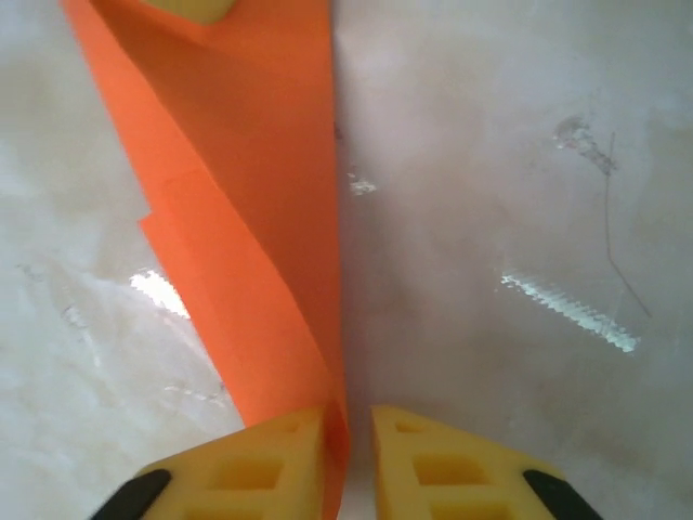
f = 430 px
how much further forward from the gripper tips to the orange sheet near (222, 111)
Approximately 32 mm.
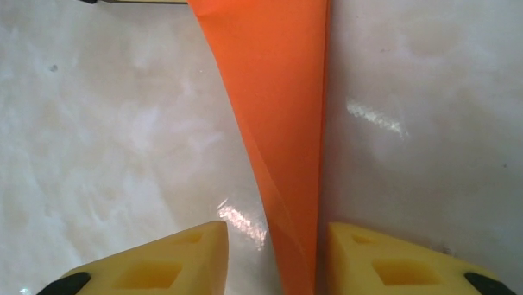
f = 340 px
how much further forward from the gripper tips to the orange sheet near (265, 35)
Approximately 30 mm.
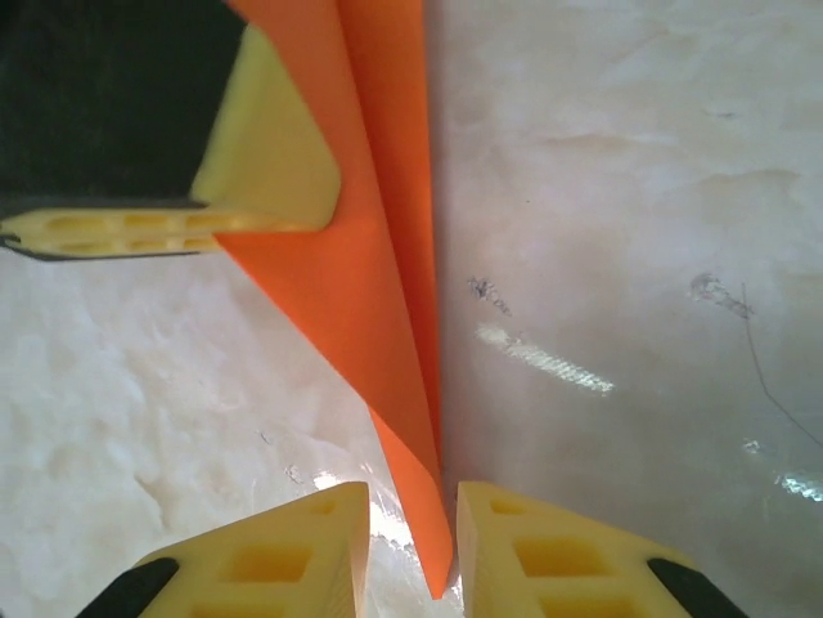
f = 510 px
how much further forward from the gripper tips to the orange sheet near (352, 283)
Approximately 37 mm.
